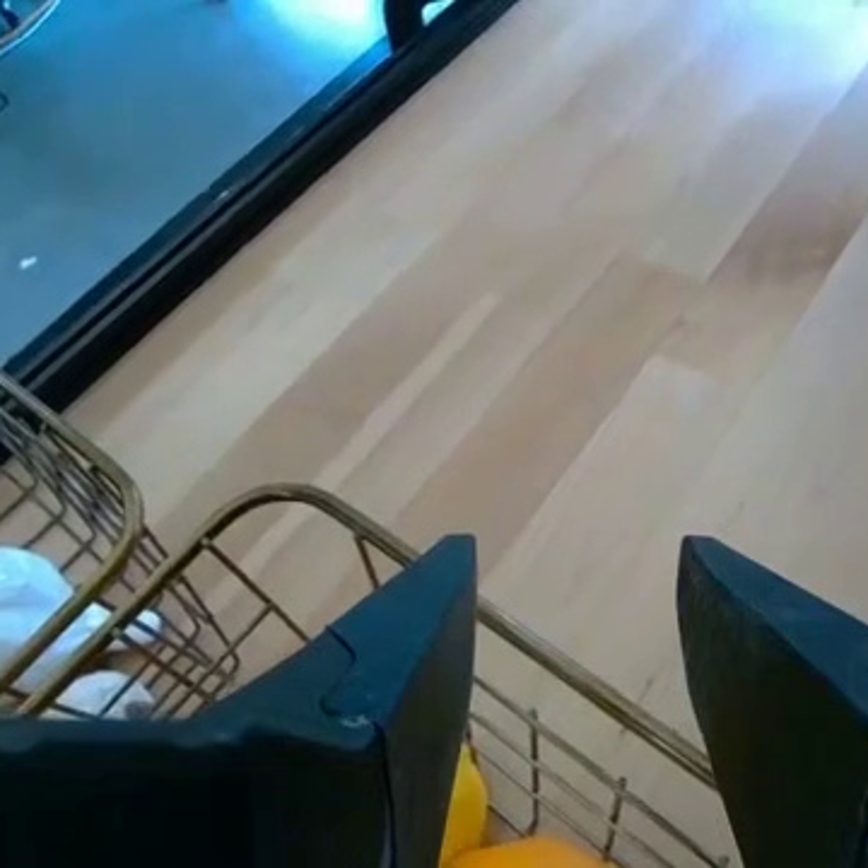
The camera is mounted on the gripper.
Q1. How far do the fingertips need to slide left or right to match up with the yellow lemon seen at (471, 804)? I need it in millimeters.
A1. 15 millimeters to the left

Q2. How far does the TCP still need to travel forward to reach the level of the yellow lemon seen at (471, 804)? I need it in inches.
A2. 3 inches

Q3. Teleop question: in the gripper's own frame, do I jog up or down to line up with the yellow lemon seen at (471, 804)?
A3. down

